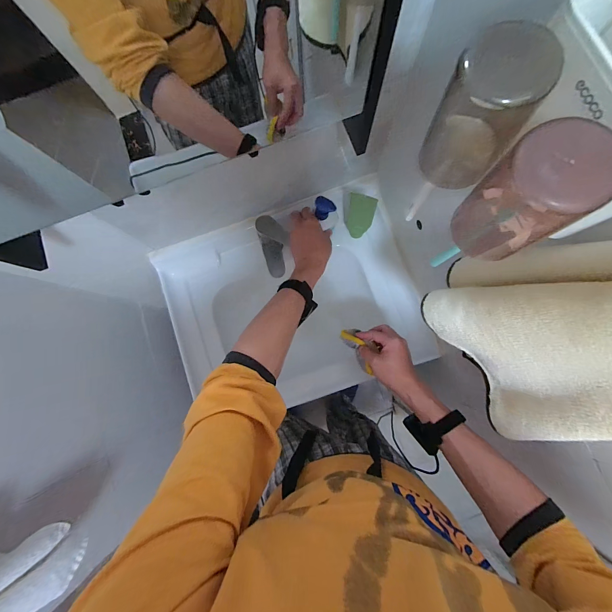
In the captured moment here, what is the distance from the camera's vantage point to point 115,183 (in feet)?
5.706

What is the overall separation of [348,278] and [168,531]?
0.645m

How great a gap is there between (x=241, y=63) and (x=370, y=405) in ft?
4.548

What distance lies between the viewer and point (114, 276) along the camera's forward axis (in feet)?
2.848

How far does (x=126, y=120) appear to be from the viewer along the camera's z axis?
1.649 m

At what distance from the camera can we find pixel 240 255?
0.766m

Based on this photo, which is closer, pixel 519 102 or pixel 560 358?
pixel 519 102

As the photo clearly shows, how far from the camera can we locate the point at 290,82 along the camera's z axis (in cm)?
63.4

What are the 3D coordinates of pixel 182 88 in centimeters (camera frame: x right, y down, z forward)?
(-21.1, -36.8, 47.3)

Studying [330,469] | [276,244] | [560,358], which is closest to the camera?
[560,358]

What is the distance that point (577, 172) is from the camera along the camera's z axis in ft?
0.589

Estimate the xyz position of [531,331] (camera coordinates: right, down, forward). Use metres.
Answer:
(0.214, 0.024, 0.279)

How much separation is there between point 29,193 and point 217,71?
1.854 ft

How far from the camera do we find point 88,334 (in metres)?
0.830

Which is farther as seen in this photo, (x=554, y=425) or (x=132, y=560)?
(x=554, y=425)

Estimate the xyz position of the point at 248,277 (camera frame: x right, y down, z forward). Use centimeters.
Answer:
(-15.8, -7.8, 77.6)

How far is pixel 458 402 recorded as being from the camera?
649 millimetres

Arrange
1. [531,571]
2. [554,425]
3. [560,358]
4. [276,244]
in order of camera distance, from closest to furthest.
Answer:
[560,358], [554,425], [531,571], [276,244]

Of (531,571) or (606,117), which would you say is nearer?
(606,117)

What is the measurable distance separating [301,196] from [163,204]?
0.311m

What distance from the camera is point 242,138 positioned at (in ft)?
1.776

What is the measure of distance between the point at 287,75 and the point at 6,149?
0.659 meters

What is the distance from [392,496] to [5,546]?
1.985 ft
